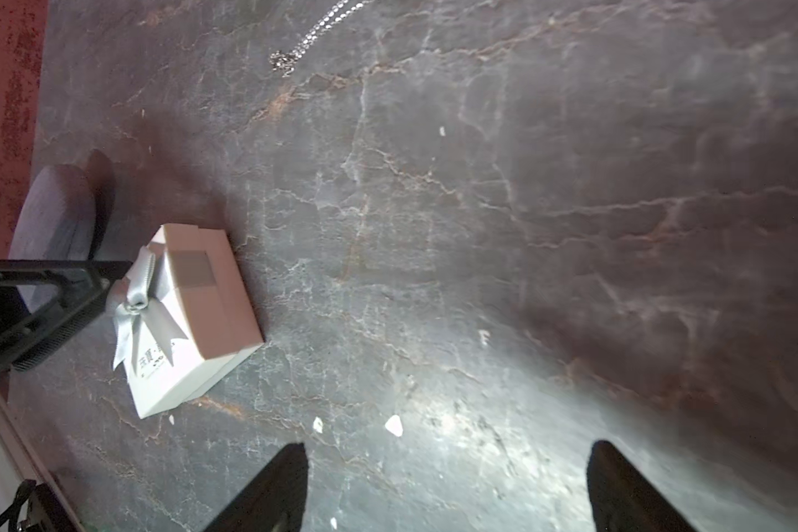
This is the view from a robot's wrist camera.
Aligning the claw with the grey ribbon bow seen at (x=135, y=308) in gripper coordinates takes 6.4 inches left and 0.9 inches down.
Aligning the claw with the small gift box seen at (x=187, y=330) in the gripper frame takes 5.0 inches left and 1.0 inches down.
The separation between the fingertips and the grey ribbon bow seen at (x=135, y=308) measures 7.6 inches.
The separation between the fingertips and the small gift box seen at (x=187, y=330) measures 6.1 inches.
